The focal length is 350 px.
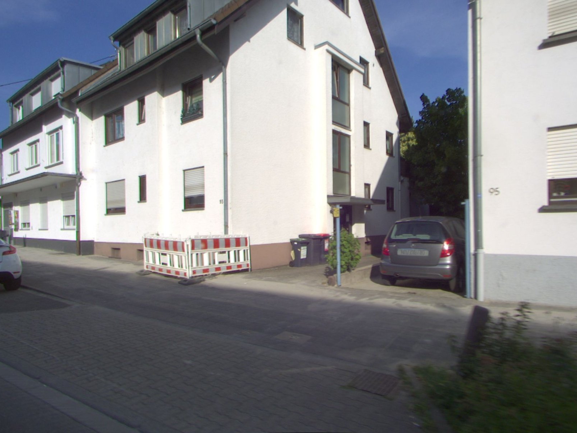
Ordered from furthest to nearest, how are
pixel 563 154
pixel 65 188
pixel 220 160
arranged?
pixel 65 188 > pixel 220 160 > pixel 563 154

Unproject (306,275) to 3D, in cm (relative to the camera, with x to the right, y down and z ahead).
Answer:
(51, 155, 967)

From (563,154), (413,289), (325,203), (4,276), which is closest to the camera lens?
(563,154)

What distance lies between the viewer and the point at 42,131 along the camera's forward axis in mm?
19362

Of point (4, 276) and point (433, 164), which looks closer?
point (4, 276)

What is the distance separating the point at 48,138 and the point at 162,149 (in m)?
9.47

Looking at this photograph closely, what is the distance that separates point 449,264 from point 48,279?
10.0 m

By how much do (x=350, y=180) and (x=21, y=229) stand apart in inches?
767

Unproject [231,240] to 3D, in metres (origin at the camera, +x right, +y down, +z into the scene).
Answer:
(-1.58, 0.65, 10.05)

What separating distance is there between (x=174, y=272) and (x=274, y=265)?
10.8 ft

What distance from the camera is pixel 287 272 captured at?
1048 centimetres

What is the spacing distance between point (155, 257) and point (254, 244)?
3.44 metres

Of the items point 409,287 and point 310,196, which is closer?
point 409,287

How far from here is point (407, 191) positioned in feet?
64.5

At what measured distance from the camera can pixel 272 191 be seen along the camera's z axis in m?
11.6

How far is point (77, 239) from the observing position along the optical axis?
15.8 metres

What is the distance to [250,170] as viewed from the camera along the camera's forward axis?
35.7ft

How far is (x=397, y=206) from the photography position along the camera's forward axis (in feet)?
61.5

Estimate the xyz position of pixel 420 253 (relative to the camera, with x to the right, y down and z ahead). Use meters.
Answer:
(2.82, 0.75, 7.38)

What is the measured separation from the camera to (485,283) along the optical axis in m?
6.34

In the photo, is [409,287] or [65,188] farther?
[65,188]

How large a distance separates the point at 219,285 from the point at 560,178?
7209 millimetres

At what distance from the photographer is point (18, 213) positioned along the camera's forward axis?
21.8 meters
